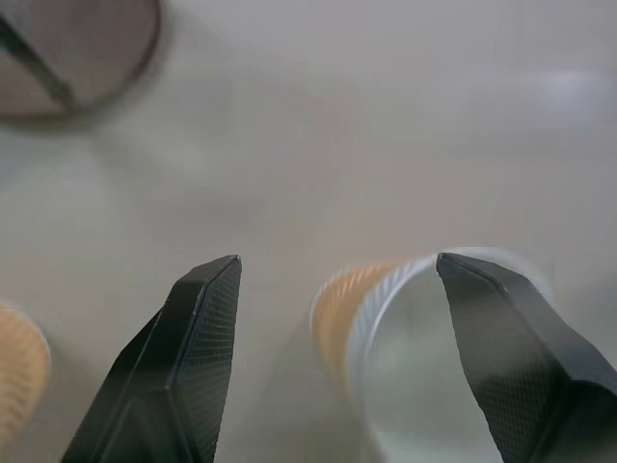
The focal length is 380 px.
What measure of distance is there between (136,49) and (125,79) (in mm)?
15

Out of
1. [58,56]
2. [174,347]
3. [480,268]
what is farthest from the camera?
[58,56]

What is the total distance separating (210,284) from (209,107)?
0.414ft

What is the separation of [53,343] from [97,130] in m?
0.09

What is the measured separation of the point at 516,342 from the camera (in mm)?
69

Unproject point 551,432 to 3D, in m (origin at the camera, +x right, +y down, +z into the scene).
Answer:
(0.040, 0.032, 0.060)

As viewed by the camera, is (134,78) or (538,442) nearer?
(538,442)

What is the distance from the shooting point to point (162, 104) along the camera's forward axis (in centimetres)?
17.4

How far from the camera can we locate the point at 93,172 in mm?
165

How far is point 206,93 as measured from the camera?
18.0 centimetres

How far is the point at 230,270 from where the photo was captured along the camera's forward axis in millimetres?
93

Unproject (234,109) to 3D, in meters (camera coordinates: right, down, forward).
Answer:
(-0.033, -0.059, 0.183)

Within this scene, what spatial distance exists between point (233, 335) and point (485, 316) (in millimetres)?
57

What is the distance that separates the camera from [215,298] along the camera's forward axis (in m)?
0.08

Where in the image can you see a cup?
(386, 338)

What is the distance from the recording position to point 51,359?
14.9 cm

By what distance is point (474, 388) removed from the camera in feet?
0.27

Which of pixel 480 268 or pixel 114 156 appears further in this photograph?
pixel 114 156
